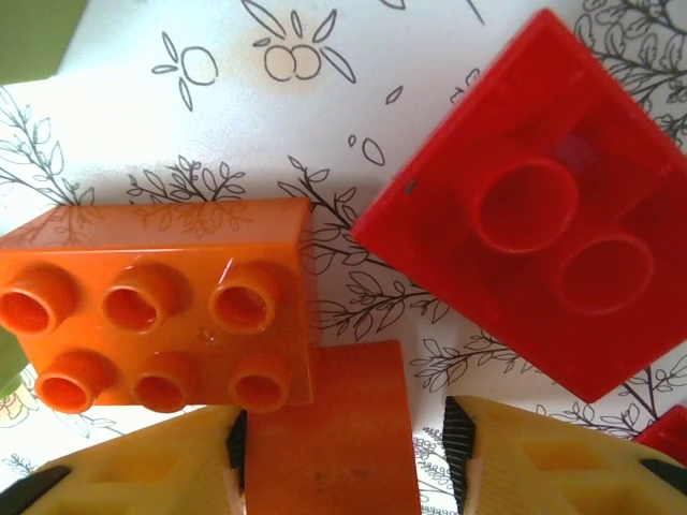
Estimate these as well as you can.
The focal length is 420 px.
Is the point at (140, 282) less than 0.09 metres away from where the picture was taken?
yes

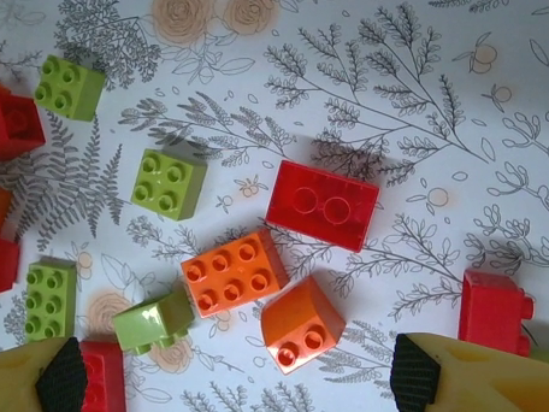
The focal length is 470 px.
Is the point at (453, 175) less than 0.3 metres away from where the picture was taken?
yes

